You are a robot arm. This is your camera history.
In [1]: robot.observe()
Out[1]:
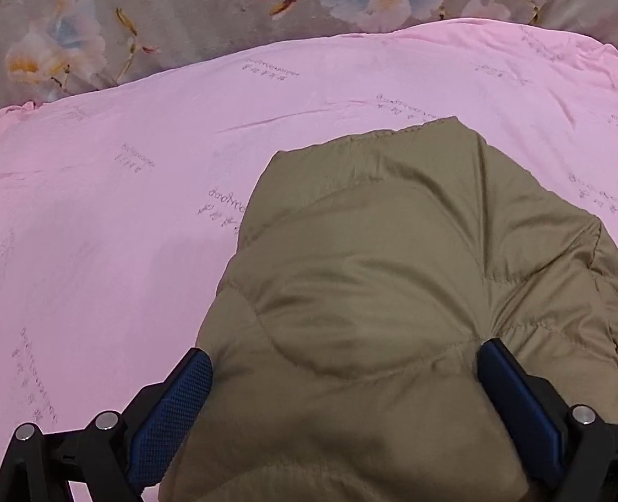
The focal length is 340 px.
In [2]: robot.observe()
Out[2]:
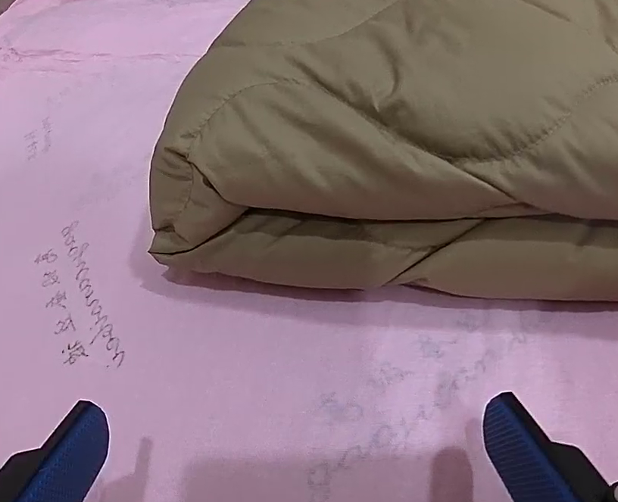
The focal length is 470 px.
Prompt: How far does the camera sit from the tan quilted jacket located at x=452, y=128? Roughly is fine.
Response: ~13 cm

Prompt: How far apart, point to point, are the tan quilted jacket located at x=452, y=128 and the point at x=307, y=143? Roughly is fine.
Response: ~4 cm

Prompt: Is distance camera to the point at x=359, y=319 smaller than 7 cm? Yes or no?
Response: No

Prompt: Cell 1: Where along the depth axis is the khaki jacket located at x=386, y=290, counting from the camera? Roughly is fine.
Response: ~11 cm

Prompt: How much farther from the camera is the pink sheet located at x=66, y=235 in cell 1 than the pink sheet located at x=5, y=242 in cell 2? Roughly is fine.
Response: 6 cm

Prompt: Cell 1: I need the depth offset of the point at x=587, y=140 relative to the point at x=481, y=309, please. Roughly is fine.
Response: ~18 cm

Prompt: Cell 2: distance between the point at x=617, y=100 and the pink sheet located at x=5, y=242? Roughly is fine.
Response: ~32 cm

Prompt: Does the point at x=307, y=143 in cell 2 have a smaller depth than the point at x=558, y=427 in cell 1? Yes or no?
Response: No

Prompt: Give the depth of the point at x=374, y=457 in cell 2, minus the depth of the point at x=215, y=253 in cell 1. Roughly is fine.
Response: -14 cm

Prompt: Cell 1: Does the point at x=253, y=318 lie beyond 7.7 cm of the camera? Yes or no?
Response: Yes

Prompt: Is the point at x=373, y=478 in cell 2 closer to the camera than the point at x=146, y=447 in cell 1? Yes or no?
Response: No

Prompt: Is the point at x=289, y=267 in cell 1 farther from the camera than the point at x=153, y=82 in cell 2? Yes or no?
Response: No

